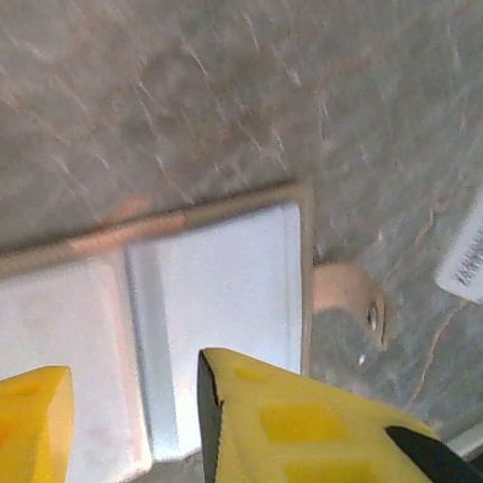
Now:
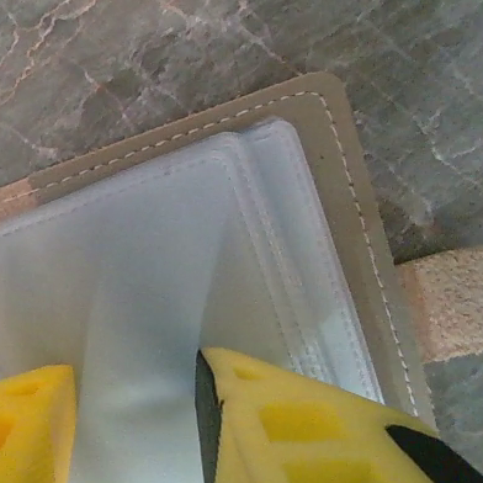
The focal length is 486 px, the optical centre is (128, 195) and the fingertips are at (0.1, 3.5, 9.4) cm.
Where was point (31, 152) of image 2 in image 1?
[182, 198]
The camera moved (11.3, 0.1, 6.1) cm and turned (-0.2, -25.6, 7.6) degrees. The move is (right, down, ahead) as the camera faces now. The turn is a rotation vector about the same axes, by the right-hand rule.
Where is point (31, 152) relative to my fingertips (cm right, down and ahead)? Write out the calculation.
Same point in image 1: (182, 198)
Lens distortion: small
Corrected for the turn = (182, 198) rotated by (0.2, 25.6, -7.6) degrees = (430, 172)
Disparity in x = 430 − 31 = 399 px
Pixels from centre = 430 − 128 = 302 px
Depth = (focal length × move right − pixels from centre × move ahead) ÷ disparity = (486 × 11.3 − 302 × 6.1) ÷ 399 = (5491.8 − 1842.2) ÷ 399 = 3649.6 ÷ 399 = 9.1 cm
Right of the camera = (x − centre x) × depth ÷ focal length = (31 − 128) × 9.1 ÷ 486 = -1.8 cm
Down from the camera = (y − centre y) × depth ÷ focal length = (152 − 195) × 9.1 ÷ 486 = -0.8 cm
From the fingertips = (right, down, depth) − fingertips = (-1.8, -0.8, 9.1) − (0.1, 3.5, 9.4) = (-1.9, -4.3, -0.3) cm
Is that point where the fingertips would close? no
